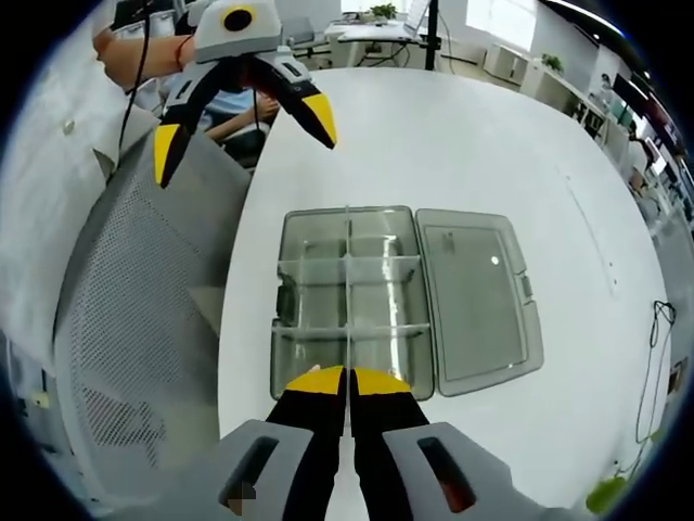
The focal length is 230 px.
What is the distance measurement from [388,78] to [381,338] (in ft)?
2.039

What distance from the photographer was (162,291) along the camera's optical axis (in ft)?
0.599

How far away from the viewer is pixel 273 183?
0.289 m

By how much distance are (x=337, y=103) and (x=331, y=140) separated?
0.337 meters

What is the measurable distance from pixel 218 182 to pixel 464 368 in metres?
0.343

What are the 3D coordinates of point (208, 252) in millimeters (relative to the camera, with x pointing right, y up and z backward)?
(-169, 16, -244)

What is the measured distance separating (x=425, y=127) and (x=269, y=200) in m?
0.290

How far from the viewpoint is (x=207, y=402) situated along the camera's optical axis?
0.179m

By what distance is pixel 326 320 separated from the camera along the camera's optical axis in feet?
0.679

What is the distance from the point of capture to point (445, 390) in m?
0.140

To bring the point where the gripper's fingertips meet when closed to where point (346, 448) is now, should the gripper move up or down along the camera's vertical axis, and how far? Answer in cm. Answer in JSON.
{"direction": "down", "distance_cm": 9.9}

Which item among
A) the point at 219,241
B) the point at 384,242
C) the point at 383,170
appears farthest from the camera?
the point at 383,170

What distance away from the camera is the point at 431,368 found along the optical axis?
0.481 feet

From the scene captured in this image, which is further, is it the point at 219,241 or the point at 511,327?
the point at 219,241

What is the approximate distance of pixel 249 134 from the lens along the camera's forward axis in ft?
2.294

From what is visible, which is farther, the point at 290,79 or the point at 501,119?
the point at 501,119

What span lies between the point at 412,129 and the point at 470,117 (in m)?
0.166

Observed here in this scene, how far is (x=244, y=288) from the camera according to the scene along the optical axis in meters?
0.226

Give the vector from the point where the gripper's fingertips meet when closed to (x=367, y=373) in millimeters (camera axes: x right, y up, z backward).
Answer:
(5, 10, 24)

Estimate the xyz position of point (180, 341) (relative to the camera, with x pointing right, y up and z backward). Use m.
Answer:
(-0.178, -0.081, -0.187)

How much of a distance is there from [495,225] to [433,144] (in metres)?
0.180

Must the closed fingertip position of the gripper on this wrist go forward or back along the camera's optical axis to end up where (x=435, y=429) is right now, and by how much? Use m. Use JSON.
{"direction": "back", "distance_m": 0.072}

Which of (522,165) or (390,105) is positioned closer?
(522,165)

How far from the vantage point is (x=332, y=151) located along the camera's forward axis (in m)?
0.311

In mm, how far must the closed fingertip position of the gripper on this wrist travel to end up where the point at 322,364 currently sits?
74

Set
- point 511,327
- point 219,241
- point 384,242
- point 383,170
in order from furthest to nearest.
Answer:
point 383,170 → point 219,241 → point 384,242 → point 511,327

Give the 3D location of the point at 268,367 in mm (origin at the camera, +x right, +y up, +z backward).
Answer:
(-74, -95, -190)
